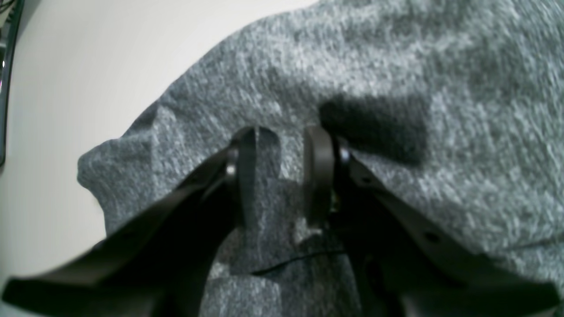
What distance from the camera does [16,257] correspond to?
10.21 inches

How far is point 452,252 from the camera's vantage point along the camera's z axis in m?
0.056

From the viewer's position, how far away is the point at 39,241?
0.777 feet

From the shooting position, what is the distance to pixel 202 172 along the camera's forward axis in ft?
0.292

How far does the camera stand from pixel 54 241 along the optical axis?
22.7 cm

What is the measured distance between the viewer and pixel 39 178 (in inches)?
9.06

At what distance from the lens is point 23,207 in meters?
0.245

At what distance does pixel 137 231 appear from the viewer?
0.197 ft

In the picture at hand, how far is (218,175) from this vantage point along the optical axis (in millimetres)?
90
